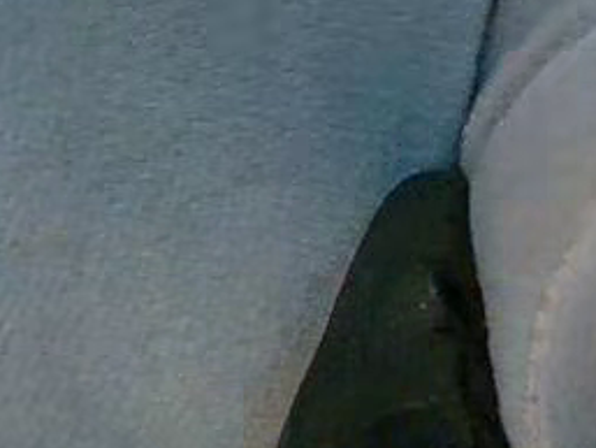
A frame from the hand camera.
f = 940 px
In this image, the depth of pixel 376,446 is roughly 6.4 cm.
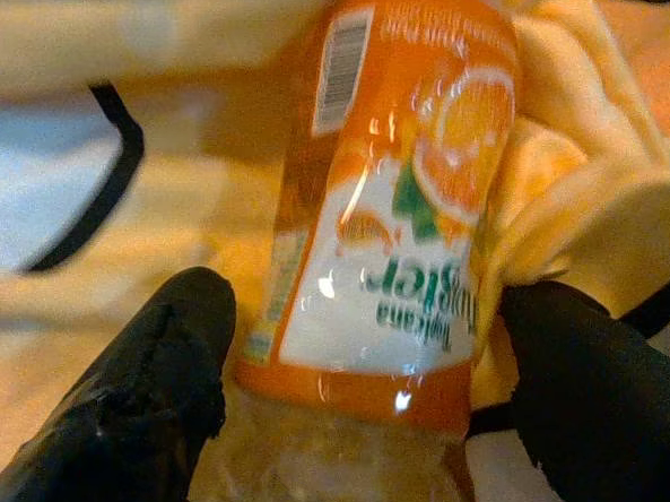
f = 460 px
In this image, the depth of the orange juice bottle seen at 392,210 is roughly 8.3 cm.
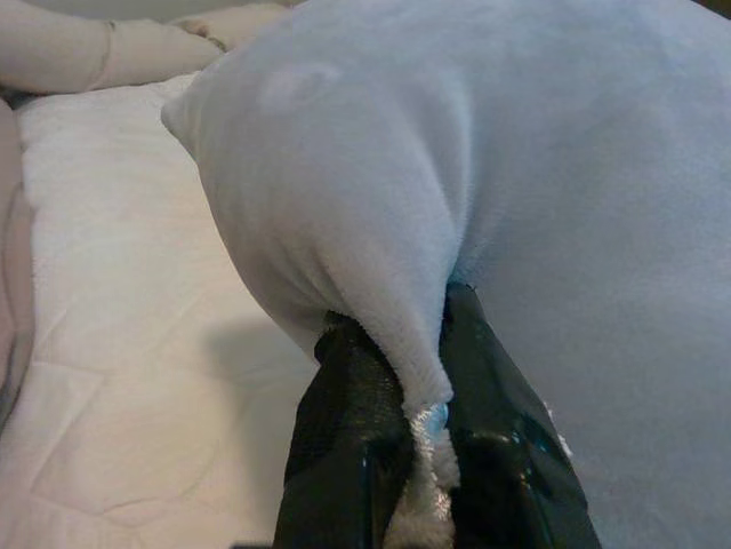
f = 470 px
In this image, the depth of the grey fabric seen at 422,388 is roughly 6.2 cm.
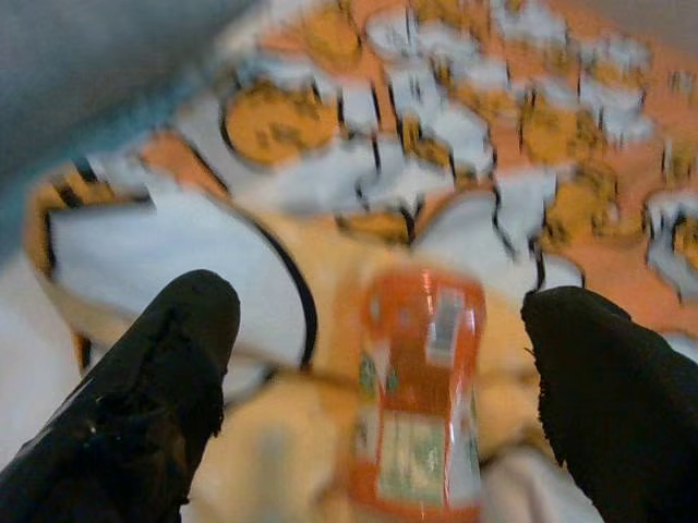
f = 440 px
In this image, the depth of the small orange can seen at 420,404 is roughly 17.9 cm.
